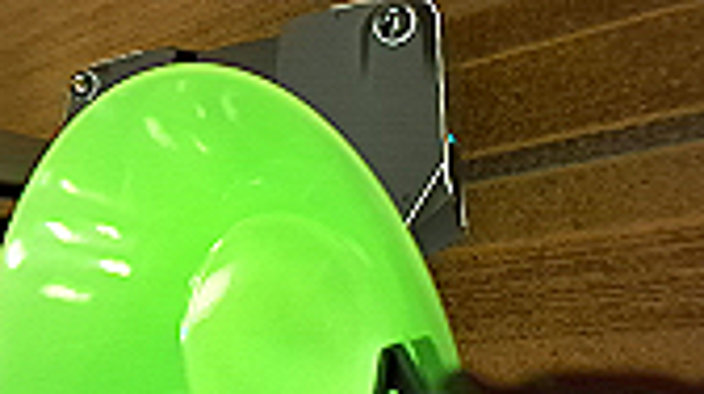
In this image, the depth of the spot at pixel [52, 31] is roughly 112.6 centimetres.
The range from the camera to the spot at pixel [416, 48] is 47.3 centimetres.
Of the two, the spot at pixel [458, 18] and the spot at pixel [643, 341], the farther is the spot at pixel [458, 18].
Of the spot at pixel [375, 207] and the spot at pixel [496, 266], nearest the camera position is the spot at pixel [375, 207].
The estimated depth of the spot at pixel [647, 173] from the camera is 62.2 centimetres.
